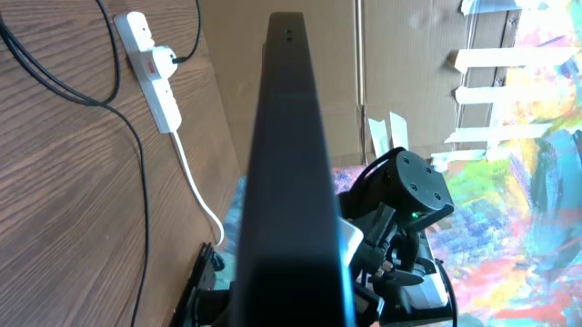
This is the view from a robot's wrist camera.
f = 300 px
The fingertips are 0.288 meters off the tabletop.
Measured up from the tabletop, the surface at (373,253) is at 0.327 meters.
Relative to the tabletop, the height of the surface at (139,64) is 0.015 meters.
